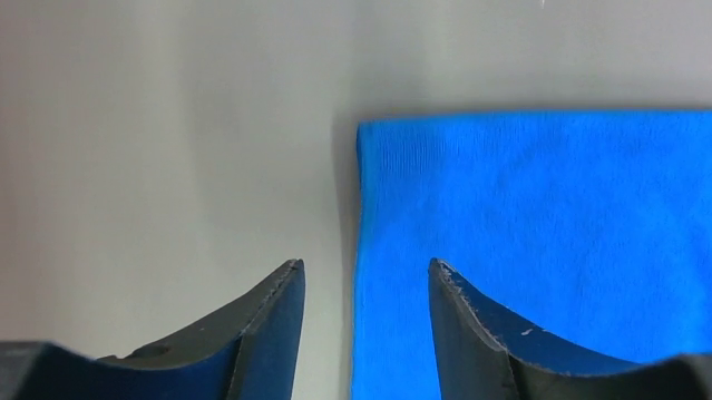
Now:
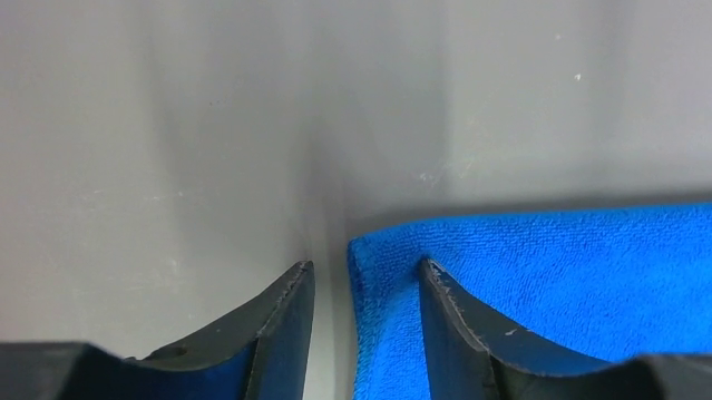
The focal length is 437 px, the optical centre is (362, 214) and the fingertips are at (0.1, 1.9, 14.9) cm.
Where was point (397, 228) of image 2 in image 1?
[399, 121]
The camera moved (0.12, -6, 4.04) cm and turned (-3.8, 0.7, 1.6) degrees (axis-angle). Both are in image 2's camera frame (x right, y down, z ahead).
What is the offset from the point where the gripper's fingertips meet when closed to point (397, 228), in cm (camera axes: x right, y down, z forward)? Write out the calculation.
Match in image 1: (399, 121)
Lens distortion: small
With the camera's turn undone = (399, 121) rotated by (3.8, -0.7, -1.6) degrees = (391, 89)
Shift in y = 89 - 228 = -139 px
Pixels from centre = 89 - 214 = -125 px
Depth = (focal length · move down - pixels from centre · move ahead) / shift = (437 · (-6) - (-125) · 4.04) / (-139) = (-2622 - (-505)) / (-139) = -2117 / (-139) = 15.2 cm
Right of the camera = (x - centre x) · depth / focal length = (397 - 362) · 15.2 / 437 = 1.2 cm
Down from the camera = (y - centre y) · depth / focal length = (228 - 214) · 15.2 / 437 = 0.5 cm
Offset = (right, down, depth) - fingertips = (1.2, 0.5, 15.2) - (0.1, 1.9, 14.9) = (1.1, -1.4, 0.3) cm
Between the fingers? maybe
